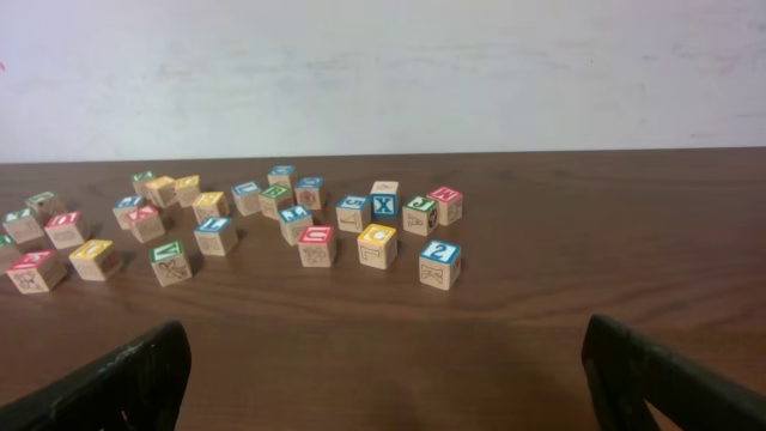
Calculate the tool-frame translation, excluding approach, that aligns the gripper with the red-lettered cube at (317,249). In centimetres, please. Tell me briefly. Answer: Move the gripper 6.1cm to the left and 11.7cm down.
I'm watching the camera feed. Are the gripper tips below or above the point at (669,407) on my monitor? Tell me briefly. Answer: The gripper tips appear above the point at (669,407) in the photo.
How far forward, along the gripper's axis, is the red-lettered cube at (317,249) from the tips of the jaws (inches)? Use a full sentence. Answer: The approach-axis offset between the TCP and the red-lettered cube at (317,249) is 10.1in.
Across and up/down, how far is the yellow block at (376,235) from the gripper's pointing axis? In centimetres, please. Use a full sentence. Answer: It's 0.4cm to the left and 10.3cm down in the gripper's frame.
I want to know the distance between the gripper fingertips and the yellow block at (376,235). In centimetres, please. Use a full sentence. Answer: The gap between the jaw tips and the yellow block at (376,235) is about 28.0cm.
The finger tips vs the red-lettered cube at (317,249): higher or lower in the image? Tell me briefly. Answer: In the image, the finger tips appear lower than the red-lettered cube at (317,249).
